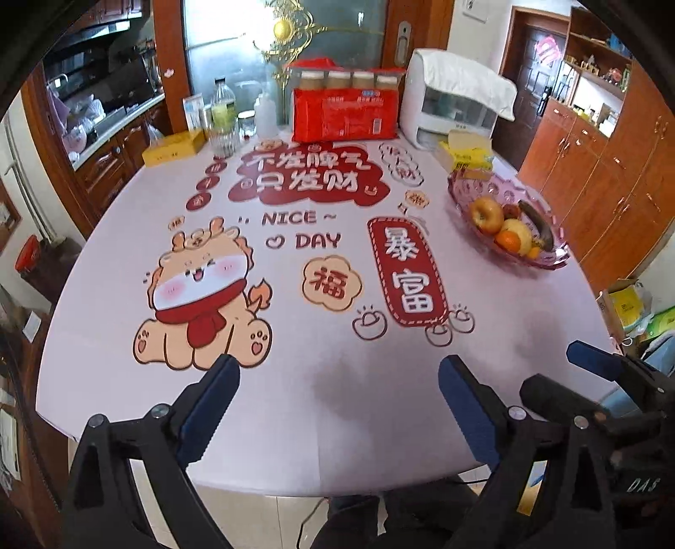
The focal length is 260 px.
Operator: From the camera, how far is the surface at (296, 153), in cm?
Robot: 56.7cm
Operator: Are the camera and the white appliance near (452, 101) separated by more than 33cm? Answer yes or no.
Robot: yes
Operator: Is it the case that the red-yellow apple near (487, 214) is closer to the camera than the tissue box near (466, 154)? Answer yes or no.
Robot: yes
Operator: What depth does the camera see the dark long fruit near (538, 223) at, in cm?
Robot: 38.6cm
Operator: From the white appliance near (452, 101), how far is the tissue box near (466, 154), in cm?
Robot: 15.6cm
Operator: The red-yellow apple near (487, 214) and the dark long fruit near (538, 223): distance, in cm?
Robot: 16.4cm
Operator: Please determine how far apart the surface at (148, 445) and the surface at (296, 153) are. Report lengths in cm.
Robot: 63.6cm
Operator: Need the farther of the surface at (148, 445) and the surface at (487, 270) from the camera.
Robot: the surface at (487, 270)
